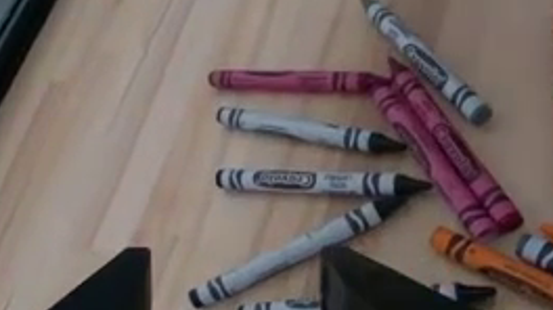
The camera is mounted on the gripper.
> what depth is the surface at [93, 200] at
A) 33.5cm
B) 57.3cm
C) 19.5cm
A) 33.5cm
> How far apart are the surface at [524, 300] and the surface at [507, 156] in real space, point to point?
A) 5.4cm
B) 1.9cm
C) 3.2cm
A) 5.4cm
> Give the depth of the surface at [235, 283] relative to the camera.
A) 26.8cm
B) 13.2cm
A) 26.8cm
